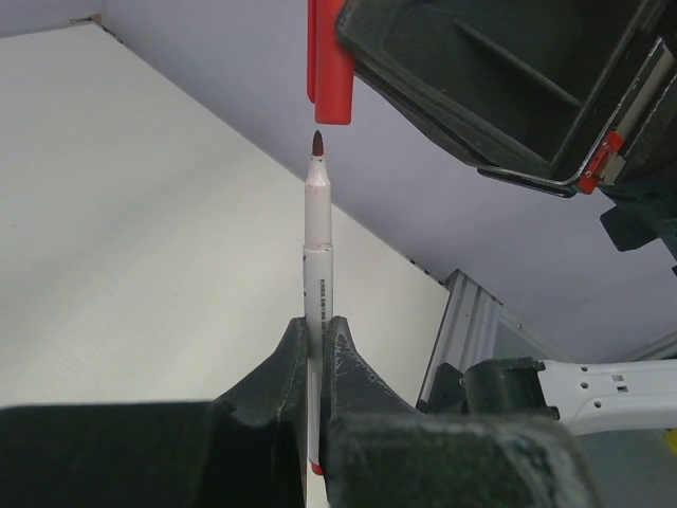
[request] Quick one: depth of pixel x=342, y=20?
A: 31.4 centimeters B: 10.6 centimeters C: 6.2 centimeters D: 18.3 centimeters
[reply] B
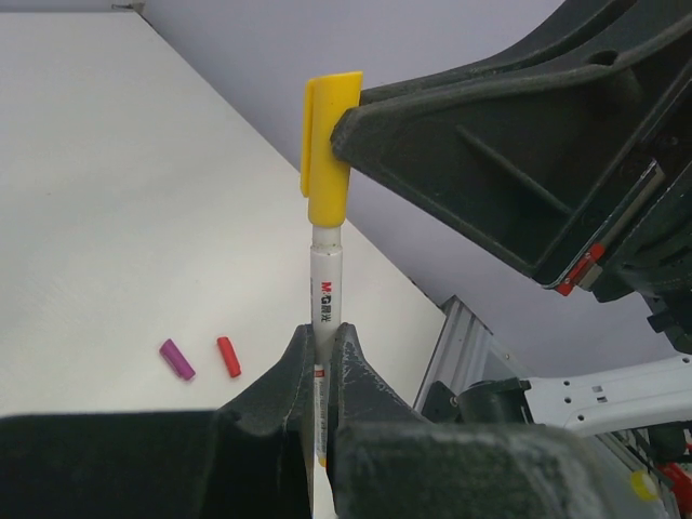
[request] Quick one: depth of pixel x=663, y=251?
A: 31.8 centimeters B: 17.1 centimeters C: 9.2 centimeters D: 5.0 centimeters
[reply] B
